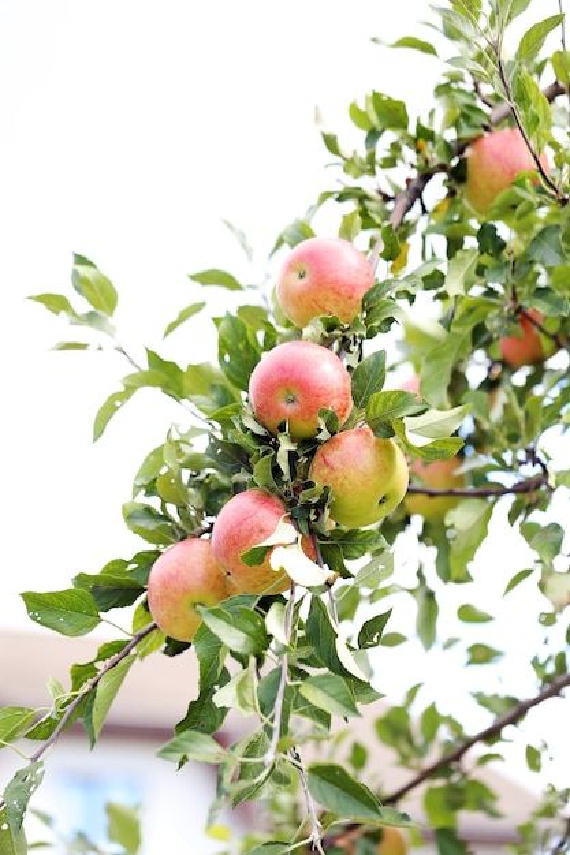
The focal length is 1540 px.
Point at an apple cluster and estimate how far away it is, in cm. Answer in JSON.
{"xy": [298, 418], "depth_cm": 110.0}
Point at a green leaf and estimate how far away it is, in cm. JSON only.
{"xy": [350, 796], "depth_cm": 89.2}
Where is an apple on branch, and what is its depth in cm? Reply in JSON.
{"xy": [249, 534], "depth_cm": 105.5}
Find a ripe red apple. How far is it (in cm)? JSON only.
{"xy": [185, 586], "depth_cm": 113.2}
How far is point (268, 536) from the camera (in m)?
1.048
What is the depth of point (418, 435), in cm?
108.7
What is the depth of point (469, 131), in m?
1.424
